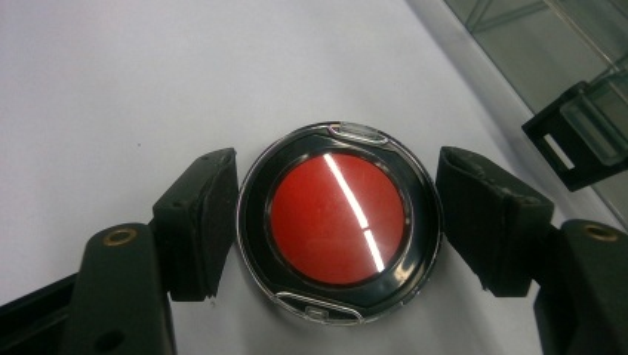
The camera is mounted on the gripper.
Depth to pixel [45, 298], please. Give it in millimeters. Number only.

59

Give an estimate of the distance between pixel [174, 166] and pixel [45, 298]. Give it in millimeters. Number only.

56

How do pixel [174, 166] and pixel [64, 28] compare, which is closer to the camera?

pixel [174, 166]

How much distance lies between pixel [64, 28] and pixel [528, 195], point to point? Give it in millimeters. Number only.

171

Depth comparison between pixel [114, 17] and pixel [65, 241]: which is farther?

pixel [114, 17]

